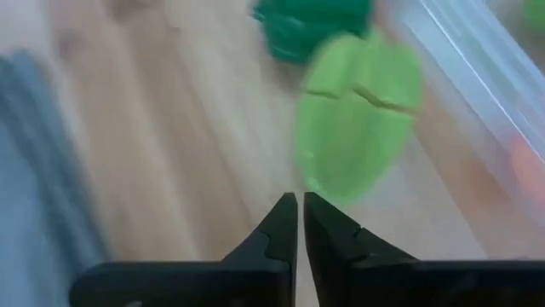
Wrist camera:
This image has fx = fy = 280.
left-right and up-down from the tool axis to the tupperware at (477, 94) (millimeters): right: 97, then up: 35
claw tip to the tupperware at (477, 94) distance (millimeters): 116
